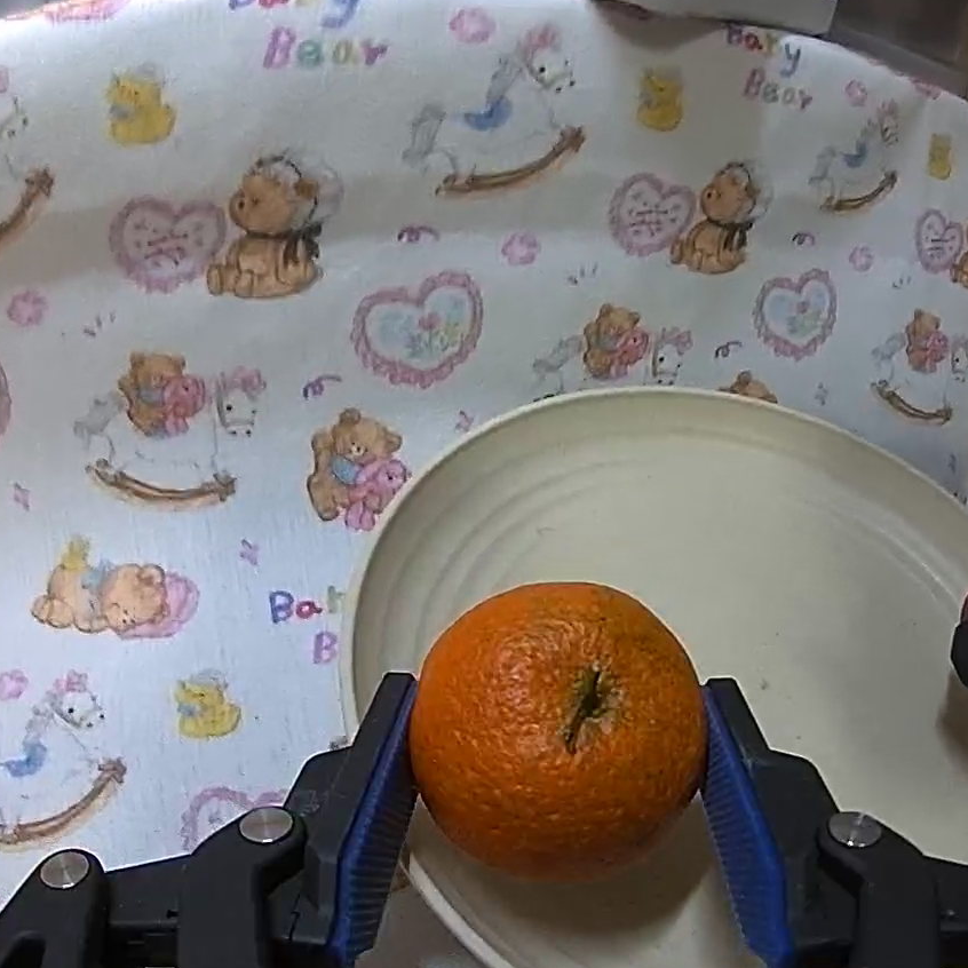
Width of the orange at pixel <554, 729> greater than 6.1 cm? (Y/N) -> N
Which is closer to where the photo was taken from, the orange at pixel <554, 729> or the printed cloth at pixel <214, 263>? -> the orange
